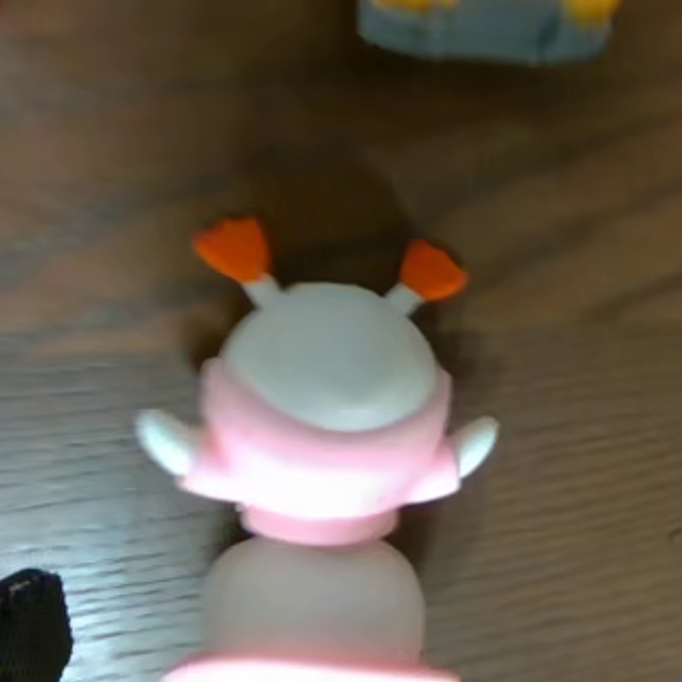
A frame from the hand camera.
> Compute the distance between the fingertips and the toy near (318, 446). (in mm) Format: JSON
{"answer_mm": 48}
